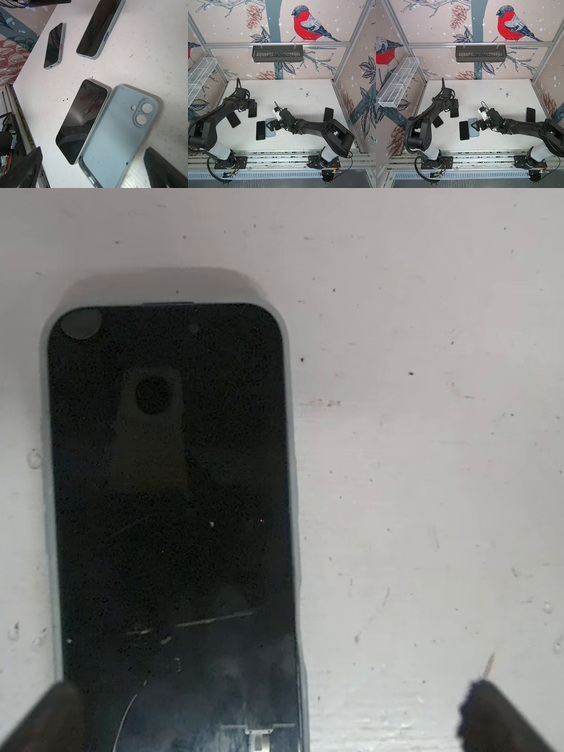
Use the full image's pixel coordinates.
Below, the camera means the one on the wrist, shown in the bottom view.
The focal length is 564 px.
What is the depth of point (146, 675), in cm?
16.6
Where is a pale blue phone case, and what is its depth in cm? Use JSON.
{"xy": [173, 558], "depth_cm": 16.8}
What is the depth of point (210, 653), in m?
0.171
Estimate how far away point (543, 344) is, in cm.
20.9
